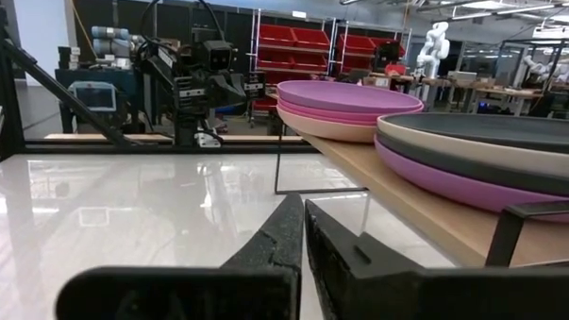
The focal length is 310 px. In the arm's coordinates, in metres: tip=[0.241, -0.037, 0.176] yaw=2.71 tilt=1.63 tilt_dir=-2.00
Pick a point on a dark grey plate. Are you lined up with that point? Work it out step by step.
Dark grey plate: at (500, 130)
Where the gripper would land if lowered straight down: below the picture
Offset right in the picture ≈ 0.198 m
Offset up in the picture ≈ 0.167 m
Picture right, in the arm's axes = (cos(yaw), sin(yaw)) = (cos(2.71), sin(2.71)) = (-0.908, 0.418)
Picture up, in the arm's axes = (-sin(yaw), cos(yaw)) = (-0.418, -0.908)
Move = offset right · picture right + offset up · picture up = 0.198 · (-0.908, 0.418) + 0.167 · (-0.418, -0.908) = (-0.250, -0.069) m
Goal = tip + move = (0.241, -0.037) + (-0.250, -0.069) = (-0.009, -0.106) m
Length of the move = √((-0.250)² + (-0.069)²) = 0.259 m
Lined up (within 0.02 m)? 0.259 ≥ 0.02, so no
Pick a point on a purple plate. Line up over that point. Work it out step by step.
Purple plate: at (488, 196)
Where the gripper would land if lowered straight down: below the picture
Offset right in the picture ≈ 0.123 m
Offset up in the picture ≈ 0.068 m
Picture right, in the arm's axes = (cos(yaw), sin(yaw)) = (cos(2.71), sin(2.71)) = (-0.908, 0.418)
Picture up, in the arm's axes = (-sin(yaw), cos(yaw)) = (-0.418, -0.908)
Move = offset right · picture right + offset up · picture up = 0.123 · (-0.908, 0.418) + 0.068 · (-0.418, -0.908) = (-0.140, -0.010) m
Goal = tip + move = (0.241, -0.037) + (-0.140, -0.010) = (0.101, -0.047) m
Length of the move = √((-0.140)² + (-0.010)²) = 0.140 m
Lined up already (within 0.02 m)? 0.140 ≥ 0.02, so no
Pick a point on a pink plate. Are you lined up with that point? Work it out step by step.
Pink plate: at (333, 130)
Where the gripper would land if lowered straight down: below the picture
Offset right in the picture ≈ 0.062 m
Offset up in the picture ≈ 0.227 m
Picture right, in the arm's axes = (cos(yaw), sin(yaw)) = (cos(2.71), sin(2.71)) = (-0.908, 0.418)
Picture up, in the arm's axes = (-sin(yaw), cos(yaw)) = (-0.418, -0.908)
Move = offset right · picture right + offset up · picture up = 0.062 · (-0.908, 0.418) + 0.227 · (-0.418, -0.908) = (-0.151, -0.180) m
Goal = tip + move = (0.241, -0.037) + (-0.151, -0.180) = (0.090, -0.217) m
Length of the move = √((-0.151)² + (-0.180)²) = 0.235 m
Lined up (within 0.02 m)? 0.235 ≥ 0.02, so no
